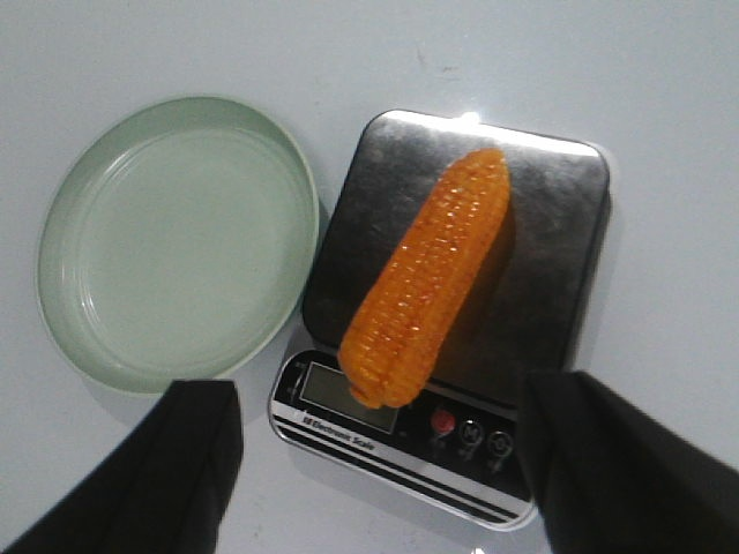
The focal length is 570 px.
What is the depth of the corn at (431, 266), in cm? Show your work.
Actual size ~ 13.6 cm
Edge pixels: (362, 404), (491, 148)
Size in pixels = sqrt((491 - 362)**2 + (404 - 148)**2) = 287 px
Depth = focal length * actual size / size in pixels = 570 * 13.6 / 287 = 27.0 cm
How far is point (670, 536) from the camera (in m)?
0.07
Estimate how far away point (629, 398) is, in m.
0.29
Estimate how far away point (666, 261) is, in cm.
30.3
